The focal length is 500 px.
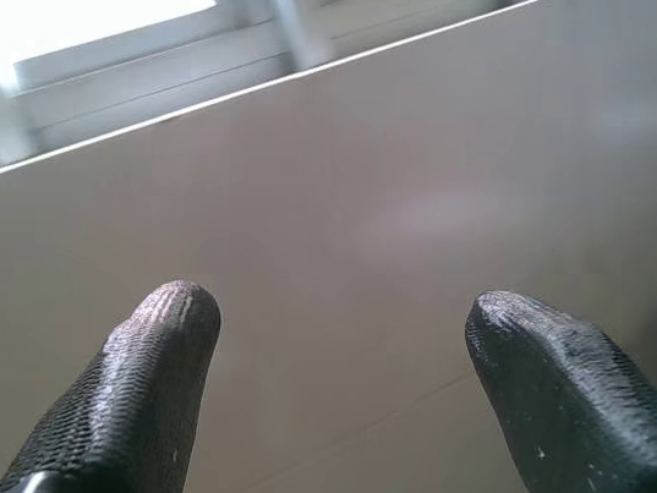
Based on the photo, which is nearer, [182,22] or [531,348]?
[531,348]

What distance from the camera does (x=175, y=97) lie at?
1.076ft

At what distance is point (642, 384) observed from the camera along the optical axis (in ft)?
0.212

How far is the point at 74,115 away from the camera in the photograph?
309 mm

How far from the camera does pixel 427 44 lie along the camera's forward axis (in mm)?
292

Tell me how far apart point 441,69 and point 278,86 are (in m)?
0.101

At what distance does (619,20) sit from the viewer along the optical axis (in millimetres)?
338

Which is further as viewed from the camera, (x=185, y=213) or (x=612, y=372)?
(x=185, y=213)

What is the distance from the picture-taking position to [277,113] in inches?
10.59

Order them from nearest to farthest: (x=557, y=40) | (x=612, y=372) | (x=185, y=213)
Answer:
1. (x=612, y=372)
2. (x=185, y=213)
3. (x=557, y=40)

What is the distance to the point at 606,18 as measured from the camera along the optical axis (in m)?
0.333

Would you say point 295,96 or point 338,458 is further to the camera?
point 338,458

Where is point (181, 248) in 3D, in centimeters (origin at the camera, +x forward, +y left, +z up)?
(26.8, 8.0, -0.1)

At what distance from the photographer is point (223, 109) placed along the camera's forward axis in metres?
0.258

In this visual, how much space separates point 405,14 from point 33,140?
0.885 feet

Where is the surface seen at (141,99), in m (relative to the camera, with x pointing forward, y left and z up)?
(0.321, 0.122, 0.096)

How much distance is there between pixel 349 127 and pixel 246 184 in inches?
2.66

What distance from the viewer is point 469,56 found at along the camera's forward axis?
303mm

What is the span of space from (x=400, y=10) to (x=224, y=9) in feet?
0.426

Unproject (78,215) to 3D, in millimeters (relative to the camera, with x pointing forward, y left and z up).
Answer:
(246, 126, 15)

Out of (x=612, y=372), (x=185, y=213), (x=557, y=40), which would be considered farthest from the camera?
(x=557, y=40)

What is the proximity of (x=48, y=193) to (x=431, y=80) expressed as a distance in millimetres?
219

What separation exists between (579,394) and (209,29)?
1.095 feet
